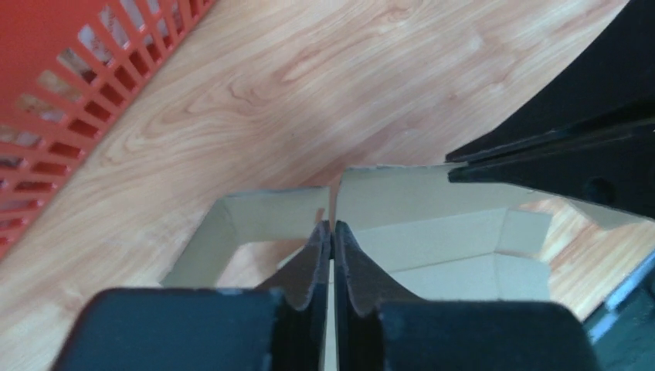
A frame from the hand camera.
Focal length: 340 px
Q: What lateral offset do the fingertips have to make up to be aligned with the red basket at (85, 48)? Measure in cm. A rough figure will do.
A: With respect to the gripper tips, the lateral displacement of the red basket is 13 cm left.
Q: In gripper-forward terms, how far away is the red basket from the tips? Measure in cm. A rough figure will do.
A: The forward distance from the fingertips along the tool axis to the red basket is 8 cm.
